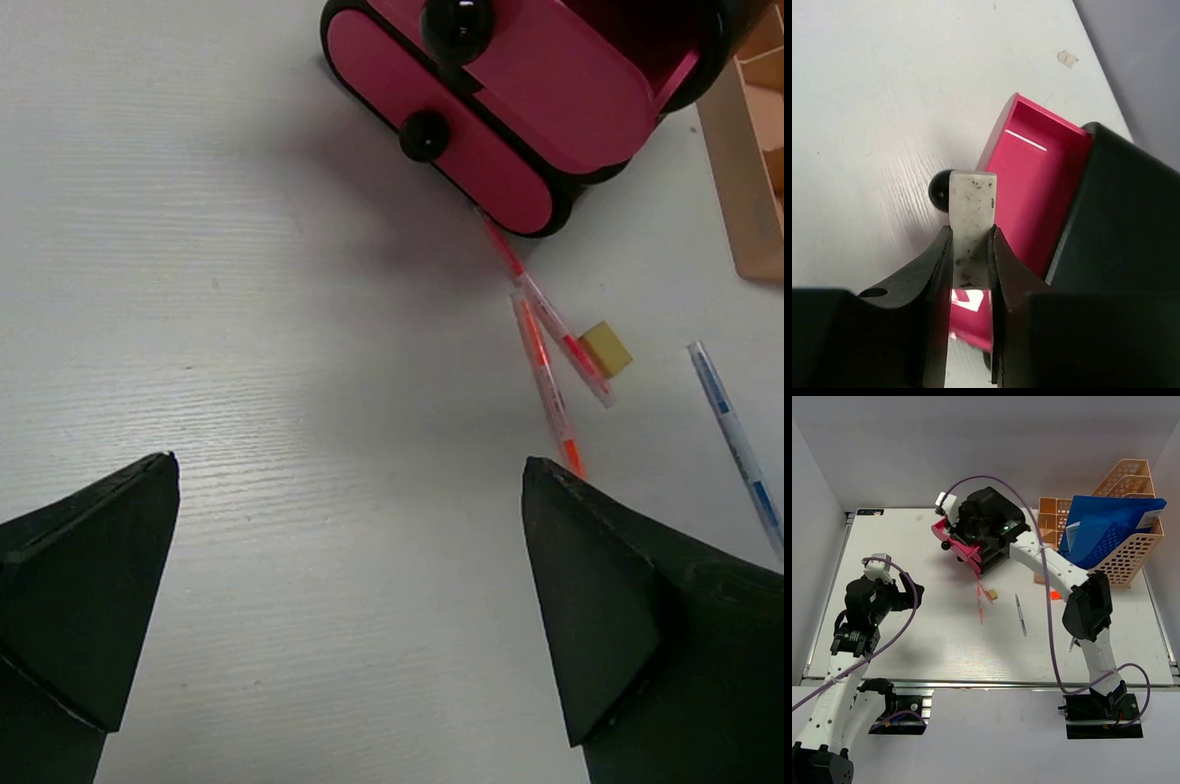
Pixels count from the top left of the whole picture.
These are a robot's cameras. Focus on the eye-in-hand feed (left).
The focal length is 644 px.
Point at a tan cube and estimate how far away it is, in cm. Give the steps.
Position in the image: (608, 347)
Opposite edges: (590, 328), (622, 370)
Size in the image = sqrt((622 - 590)**2 + (370 - 328)**2) = 53 px
Real size ~ 3.3 cm
Distance = focal length * real size / size in the image = 644 * 3.3 / 53 = 40.1 cm
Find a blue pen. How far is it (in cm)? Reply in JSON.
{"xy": [737, 450], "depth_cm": 42.5}
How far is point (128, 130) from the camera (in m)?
0.370
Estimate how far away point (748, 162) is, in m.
0.468
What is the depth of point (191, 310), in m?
0.349
